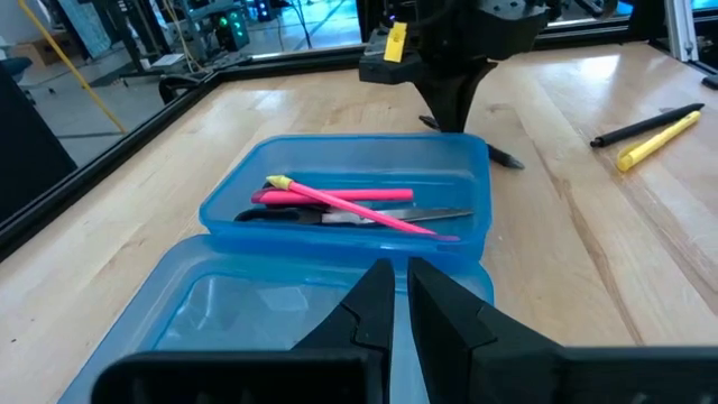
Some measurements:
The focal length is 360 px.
real distance pixel (303, 303) to pixel (436, 346): 17 centimeters
pixel (303, 168) depth: 37 centimeters
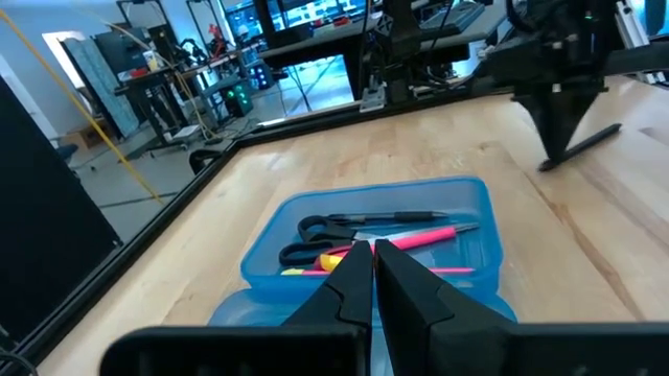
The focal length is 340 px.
real distance pixel (321, 56) to pixel (156, 172): 324 centimeters
pixel (181, 301) depth: 35 centimeters
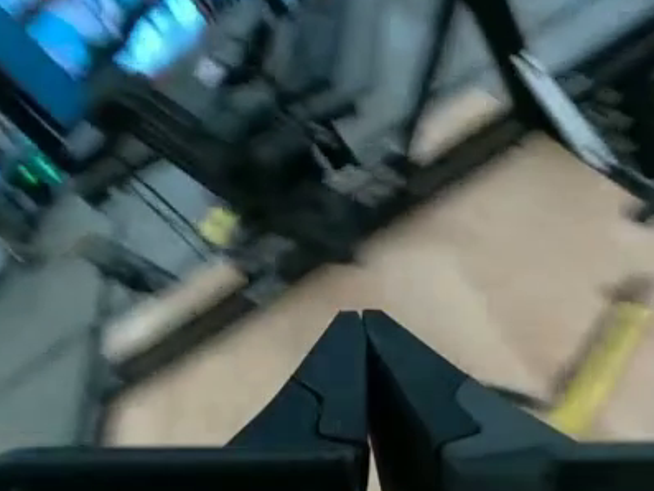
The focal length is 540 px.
real distance pixel (361, 356) to pixel (359, 262): 62 centimeters
pixel (277, 313) depth: 73 centimeters
